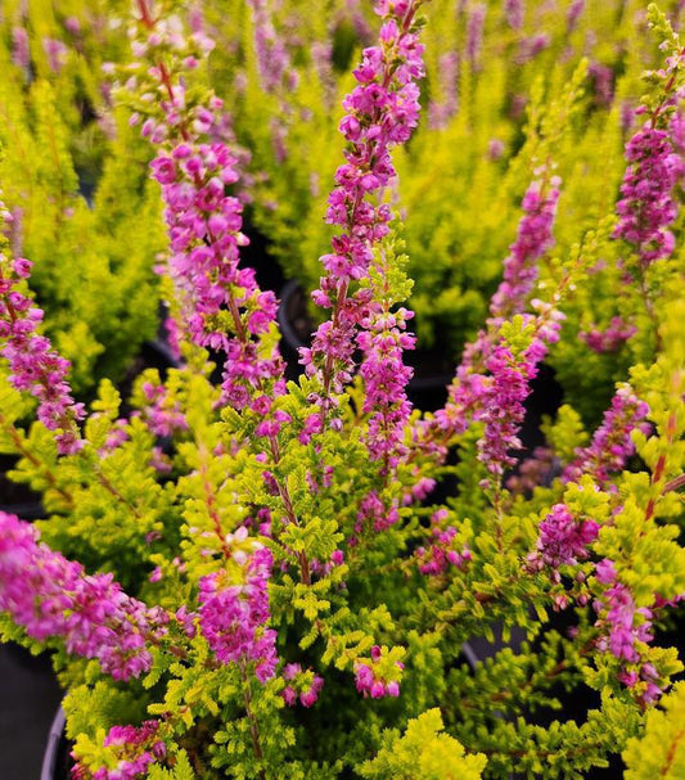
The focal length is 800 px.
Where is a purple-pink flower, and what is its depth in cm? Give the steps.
Pixel: (527, 248)
Endpoints: (504, 318), (551, 176)
Apparent size = sqrt((551 - 504)^2 + (318 - 176)^2) = 150 px
True size ≈ 5.3 cm
Depth = focal length * true size / apparent size = 800 * 5.3 / 150 = 28.3 cm
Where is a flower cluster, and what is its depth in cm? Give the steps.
Pixel: (512, 390)
Endpoints: (487, 469), (542, 305)
Apparent size = sqrt((542 - 487)^2 + (469 - 305)^2) = 173 px
True size ≈ 4.8 cm
Depth = focal length * true size / apparent size = 800 * 4.8 / 173 = 22.2 cm
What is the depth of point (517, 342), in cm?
20.7
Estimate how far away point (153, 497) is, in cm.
24.6
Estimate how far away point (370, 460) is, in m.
0.225
